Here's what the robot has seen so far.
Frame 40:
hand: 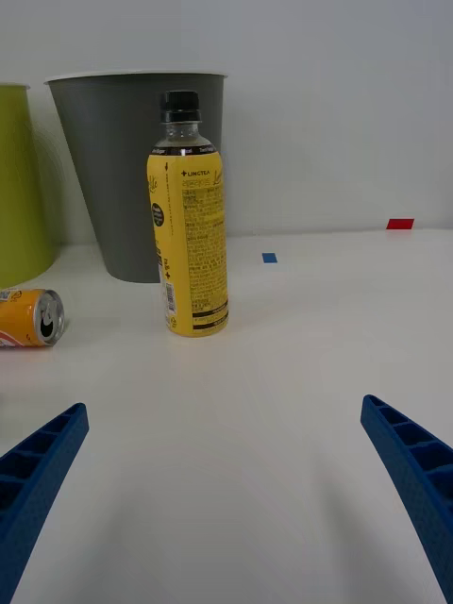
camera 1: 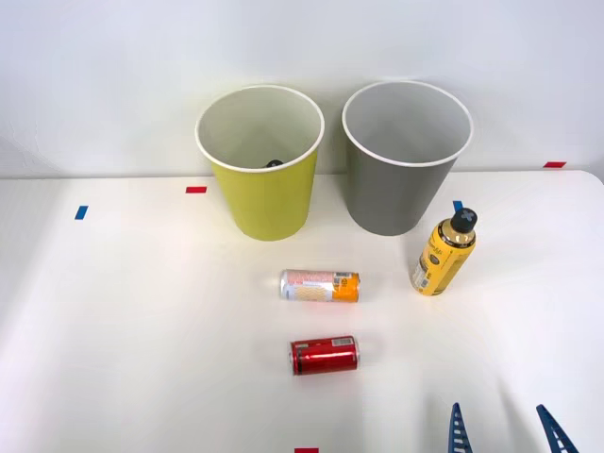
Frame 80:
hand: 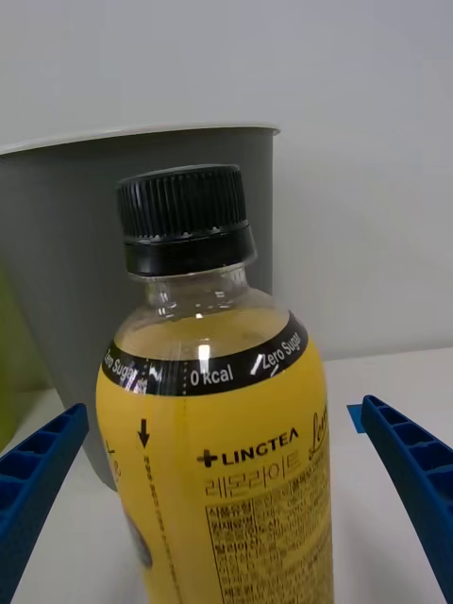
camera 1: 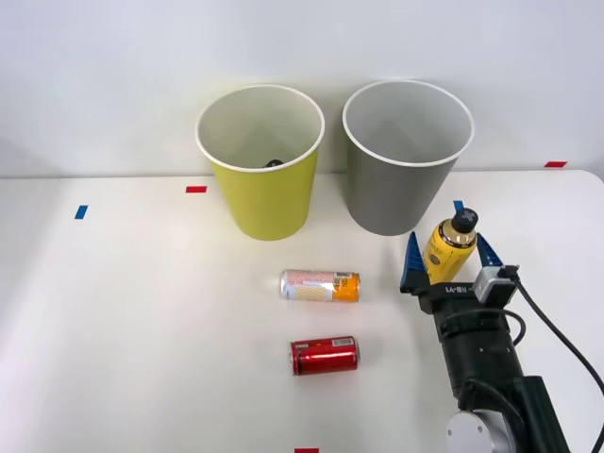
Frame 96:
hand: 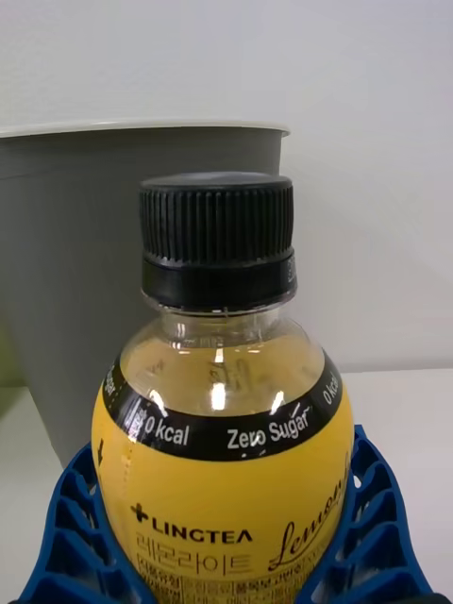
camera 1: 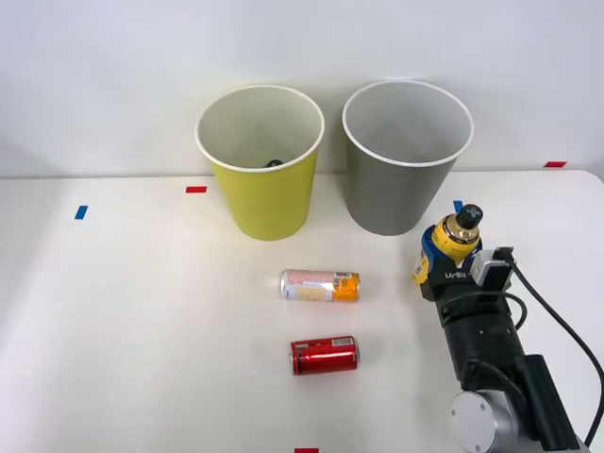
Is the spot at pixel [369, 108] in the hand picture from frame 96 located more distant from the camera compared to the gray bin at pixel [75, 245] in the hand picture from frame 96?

yes

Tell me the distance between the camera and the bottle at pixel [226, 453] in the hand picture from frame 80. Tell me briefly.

Around 7.6 cm.

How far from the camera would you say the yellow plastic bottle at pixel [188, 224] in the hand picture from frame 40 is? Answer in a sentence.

The yellow plastic bottle at pixel [188, 224] in the hand picture from frame 40 sits about 30.2 cm away.

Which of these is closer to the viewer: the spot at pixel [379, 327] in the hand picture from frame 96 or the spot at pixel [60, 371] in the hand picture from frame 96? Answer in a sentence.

The spot at pixel [60, 371] in the hand picture from frame 96 is closer.

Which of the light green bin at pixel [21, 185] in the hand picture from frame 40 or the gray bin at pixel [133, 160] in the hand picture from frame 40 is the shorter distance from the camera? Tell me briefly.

It looks like the gray bin is nearer.

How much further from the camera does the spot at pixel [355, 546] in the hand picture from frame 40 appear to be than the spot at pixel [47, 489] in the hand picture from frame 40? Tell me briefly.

The gap is 7.5 cm.

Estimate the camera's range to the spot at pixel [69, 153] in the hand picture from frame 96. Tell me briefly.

Roughly 14.1 cm.

